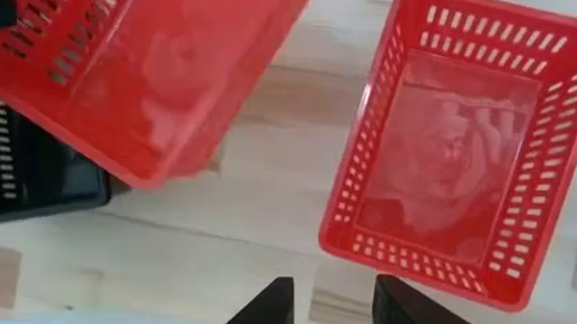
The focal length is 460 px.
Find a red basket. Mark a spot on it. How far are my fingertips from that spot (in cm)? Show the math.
Where the fingertips would meet: at (332, 296), depth ≈ 10.9 cm
Red basket: at (490, 68), depth ≈ 28.3 cm
Ahead = object depth - fingertip depth = 28.3 - 10.9 = 17.4 cm
Right of the fingertips ≈ 11.6 cm
Down from the fingertips ≈ -11.3 cm
Straight-line distance = √(ahead² + right² + down²) = √(17.4² + 11.6² + (-11.3)²) = 23.8 cm
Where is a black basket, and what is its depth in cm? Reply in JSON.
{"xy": [16, 174], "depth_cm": 32.1}
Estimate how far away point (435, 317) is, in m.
0.08
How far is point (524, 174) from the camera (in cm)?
27.1
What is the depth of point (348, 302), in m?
0.30
